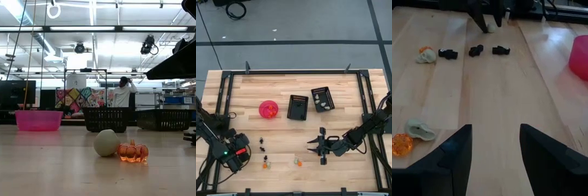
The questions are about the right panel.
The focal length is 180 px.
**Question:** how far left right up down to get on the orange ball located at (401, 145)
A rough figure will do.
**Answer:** 89 millimetres to the left and 52 millimetres down.

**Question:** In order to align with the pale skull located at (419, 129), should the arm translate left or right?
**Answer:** left

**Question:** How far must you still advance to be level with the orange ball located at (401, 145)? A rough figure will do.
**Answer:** About 60 millimetres.

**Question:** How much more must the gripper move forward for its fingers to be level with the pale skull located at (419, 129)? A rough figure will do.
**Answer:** Approximately 78 millimetres.

